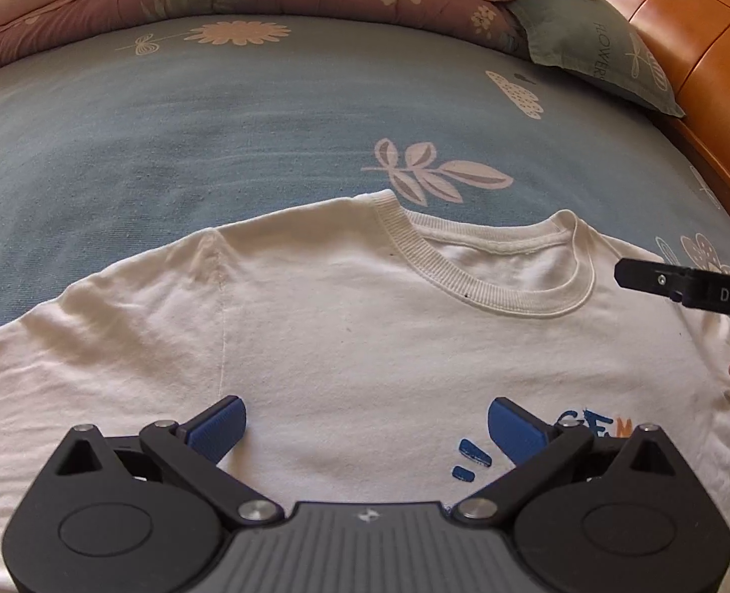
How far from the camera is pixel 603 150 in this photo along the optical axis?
0.397 meters

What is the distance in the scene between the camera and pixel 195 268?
183 millimetres

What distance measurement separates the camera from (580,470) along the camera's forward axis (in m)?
0.079

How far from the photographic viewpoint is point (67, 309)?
15.0 centimetres

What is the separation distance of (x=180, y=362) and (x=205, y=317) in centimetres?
2.6

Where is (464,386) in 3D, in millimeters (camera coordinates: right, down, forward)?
(48, 43, 173)

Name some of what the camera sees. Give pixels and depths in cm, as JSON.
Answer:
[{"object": "blue bedsheet", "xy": [171, 139], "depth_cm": 24.5}]

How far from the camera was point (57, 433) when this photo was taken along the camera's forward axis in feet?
0.390

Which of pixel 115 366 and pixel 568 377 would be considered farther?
pixel 568 377

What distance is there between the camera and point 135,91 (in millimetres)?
283

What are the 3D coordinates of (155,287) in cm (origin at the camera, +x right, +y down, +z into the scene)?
(-10.8, -0.6, 17.1)

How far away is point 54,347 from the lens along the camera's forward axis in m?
0.140

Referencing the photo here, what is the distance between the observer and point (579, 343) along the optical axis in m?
0.199

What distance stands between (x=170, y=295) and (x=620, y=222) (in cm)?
38.2

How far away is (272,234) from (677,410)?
0.957 ft

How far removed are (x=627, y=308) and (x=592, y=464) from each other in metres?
0.202

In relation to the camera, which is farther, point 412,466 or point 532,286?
point 532,286

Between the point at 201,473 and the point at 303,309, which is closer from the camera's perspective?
the point at 201,473
